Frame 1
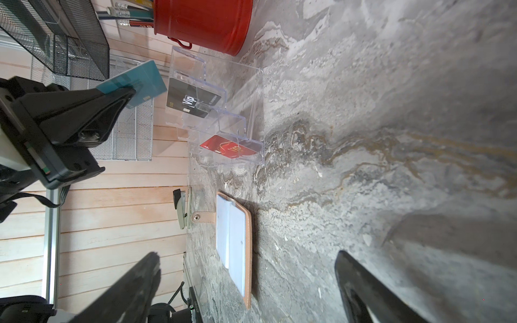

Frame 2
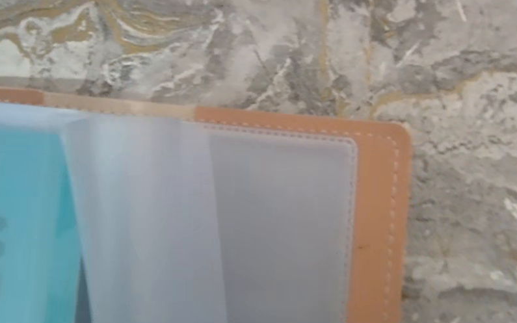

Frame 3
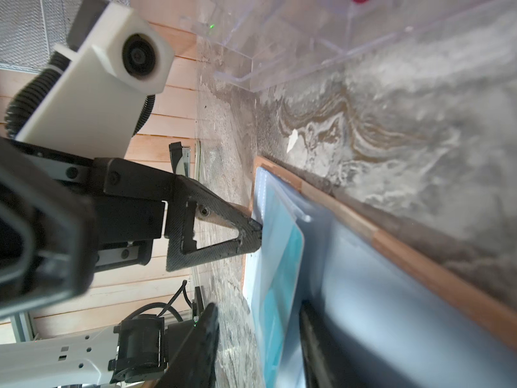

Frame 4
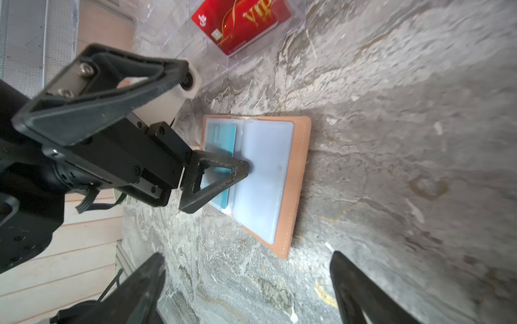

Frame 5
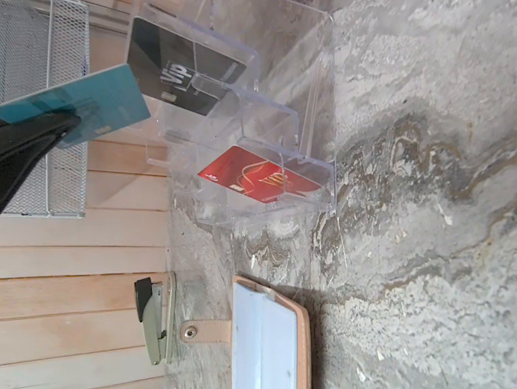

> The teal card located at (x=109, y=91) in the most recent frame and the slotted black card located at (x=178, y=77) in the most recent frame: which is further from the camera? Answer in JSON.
{"result": "slotted black card"}
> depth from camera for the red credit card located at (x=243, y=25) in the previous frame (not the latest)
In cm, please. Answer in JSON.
{"result_cm": 17.5}
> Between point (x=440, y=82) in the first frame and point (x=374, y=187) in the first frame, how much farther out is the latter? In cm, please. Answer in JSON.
{"result_cm": 2.3}
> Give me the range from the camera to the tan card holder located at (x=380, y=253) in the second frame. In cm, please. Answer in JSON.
{"result_cm": 10.3}
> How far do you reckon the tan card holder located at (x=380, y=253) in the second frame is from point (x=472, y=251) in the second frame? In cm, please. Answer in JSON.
{"result_cm": 3.0}
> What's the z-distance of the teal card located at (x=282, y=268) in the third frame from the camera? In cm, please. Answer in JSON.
{"result_cm": 10.0}
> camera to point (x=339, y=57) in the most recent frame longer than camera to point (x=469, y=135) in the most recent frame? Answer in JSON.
{"result": true}
